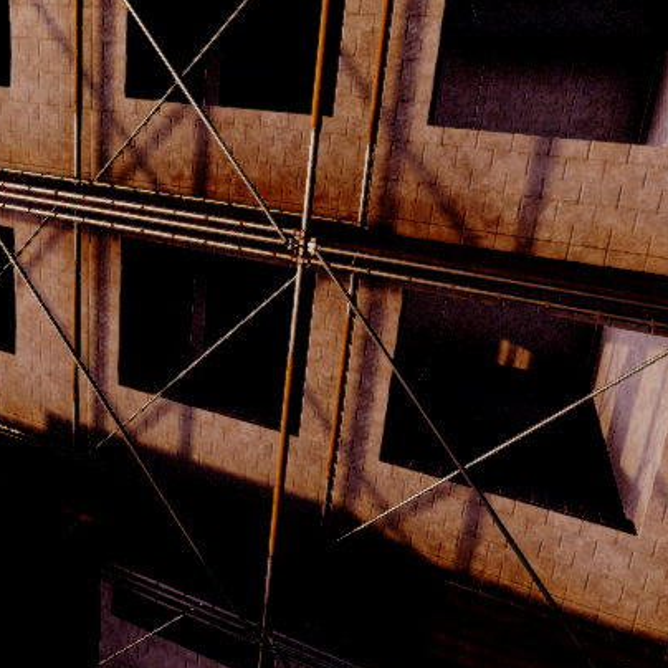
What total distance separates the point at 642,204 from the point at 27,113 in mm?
7904

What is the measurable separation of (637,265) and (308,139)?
12.4 feet

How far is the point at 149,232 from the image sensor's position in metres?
4.96

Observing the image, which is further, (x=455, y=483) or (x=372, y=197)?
(x=455, y=483)

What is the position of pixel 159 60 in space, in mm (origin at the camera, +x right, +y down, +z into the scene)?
(-2585, -4098, 7641)

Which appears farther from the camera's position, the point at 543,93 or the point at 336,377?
the point at 543,93

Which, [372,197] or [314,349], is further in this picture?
[314,349]

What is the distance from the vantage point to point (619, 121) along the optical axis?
1143cm

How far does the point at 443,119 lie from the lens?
41.9 feet

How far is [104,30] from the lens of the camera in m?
6.58

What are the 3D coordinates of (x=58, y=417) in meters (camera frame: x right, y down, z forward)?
(-4.26, 1.25, 8.54)

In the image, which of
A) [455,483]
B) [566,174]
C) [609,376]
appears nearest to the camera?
[566,174]

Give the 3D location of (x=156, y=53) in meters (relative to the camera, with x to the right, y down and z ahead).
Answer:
(-2.60, -4.15, 7.55)

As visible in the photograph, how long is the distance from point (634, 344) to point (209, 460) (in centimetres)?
736

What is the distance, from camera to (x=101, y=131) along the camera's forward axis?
22.9 feet

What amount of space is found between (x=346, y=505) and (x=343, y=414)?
1234mm

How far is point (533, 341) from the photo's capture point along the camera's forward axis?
13.4 m

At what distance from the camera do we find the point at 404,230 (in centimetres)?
584

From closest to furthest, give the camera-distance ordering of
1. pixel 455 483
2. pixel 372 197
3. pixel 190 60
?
pixel 372 197, pixel 455 483, pixel 190 60

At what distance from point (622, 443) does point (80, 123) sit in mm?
9510

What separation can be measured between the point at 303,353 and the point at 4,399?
6.24m

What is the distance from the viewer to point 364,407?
21.6ft

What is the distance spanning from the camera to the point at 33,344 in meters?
8.36
